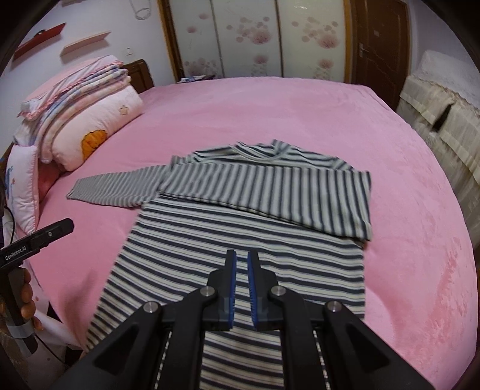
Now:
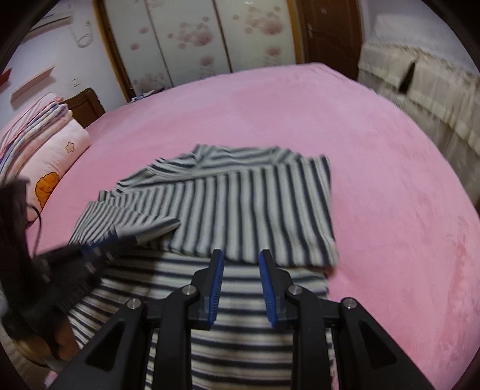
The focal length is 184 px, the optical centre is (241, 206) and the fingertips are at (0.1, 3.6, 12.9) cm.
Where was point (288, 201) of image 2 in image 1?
[343, 196]
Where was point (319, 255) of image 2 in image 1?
[362, 233]
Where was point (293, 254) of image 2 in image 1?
[345, 229]
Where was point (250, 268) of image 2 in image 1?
[317, 233]
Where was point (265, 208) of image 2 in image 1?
[328, 197]
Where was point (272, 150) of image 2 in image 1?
[333, 159]
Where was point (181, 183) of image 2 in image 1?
[262, 165]
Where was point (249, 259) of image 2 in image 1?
[317, 227]
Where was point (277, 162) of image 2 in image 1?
[337, 168]
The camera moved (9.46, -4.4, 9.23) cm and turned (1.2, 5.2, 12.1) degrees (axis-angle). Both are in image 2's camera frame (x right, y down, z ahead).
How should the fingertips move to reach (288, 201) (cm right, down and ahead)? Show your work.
Match in image 1: (343, 196)
Lens distortion: too large to triangulate
Estimated depth ≈ 23.5 cm
Right of the camera ≈ 6.2 cm
Down from the camera ≈ -0.6 cm
Offset = (right, down, depth) - fingertips = (6.2, -0.6, 23.5) - (0.1, 3.6, 12.9) = (6.1, -4.2, 10.6) cm
Between the fingers? no
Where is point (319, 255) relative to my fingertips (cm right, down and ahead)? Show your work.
Match in image 1: (362, 233)
Lens distortion: too large to triangulate
Estimated depth ≈ 18.1 cm
Right of the camera ≈ 8.5 cm
Down from the camera ≈ 5.3 cm
Offset = (right, down, depth) - fingertips = (8.5, 5.3, 18.1) - (0.1, 3.6, 12.9) = (8.4, 1.7, 5.2) cm
Between the fingers? no
